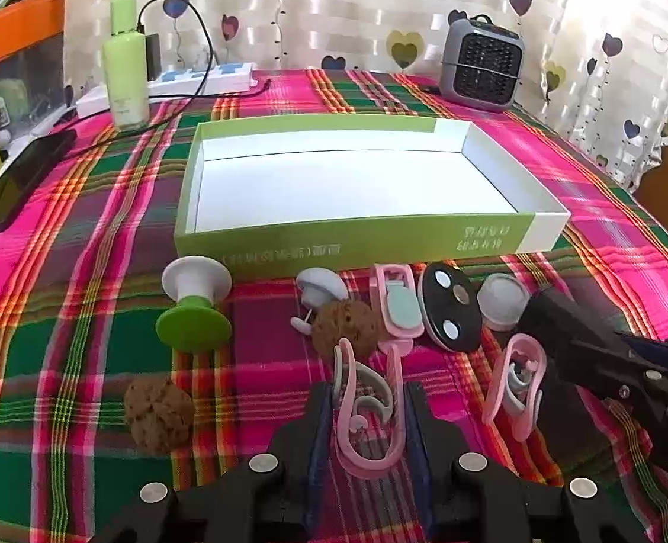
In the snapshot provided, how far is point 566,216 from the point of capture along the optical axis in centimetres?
20.7

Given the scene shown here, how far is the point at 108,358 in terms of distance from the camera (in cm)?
14.9

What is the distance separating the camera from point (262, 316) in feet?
0.569

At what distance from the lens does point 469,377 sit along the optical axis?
6.13 inches

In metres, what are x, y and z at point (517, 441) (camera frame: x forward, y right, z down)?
(0.132, 0.080, 0.074)

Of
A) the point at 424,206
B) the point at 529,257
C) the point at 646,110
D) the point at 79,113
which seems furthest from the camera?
the point at 646,110

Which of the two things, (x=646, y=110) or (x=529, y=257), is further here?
(x=646, y=110)

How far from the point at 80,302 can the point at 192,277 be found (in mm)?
84

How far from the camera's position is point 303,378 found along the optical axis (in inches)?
5.97

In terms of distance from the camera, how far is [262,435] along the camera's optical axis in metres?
0.131

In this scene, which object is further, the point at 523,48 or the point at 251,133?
the point at 523,48

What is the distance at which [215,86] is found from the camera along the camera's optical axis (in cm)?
41.5

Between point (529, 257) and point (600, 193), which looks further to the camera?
point (600, 193)

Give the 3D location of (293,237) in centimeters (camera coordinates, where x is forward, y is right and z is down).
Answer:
(17.4, -2.0, -1.7)

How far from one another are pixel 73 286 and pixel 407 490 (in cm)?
20.8

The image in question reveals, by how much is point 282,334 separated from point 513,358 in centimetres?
11.1

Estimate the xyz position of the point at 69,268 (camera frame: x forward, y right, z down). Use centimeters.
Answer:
(18.7, -16.8, -0.6)

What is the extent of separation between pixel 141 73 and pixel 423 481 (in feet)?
1.385

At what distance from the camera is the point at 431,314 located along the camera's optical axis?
0.515 feet

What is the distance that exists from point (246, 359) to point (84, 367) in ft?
0.277

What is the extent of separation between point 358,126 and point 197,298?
210 millimetres

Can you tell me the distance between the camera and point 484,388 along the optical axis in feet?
0.498

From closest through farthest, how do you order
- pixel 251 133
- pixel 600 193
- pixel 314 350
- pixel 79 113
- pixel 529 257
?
pixel 314 350, pixel 529 257, pixel 251 133, pixel 600 193, pixel 79 113
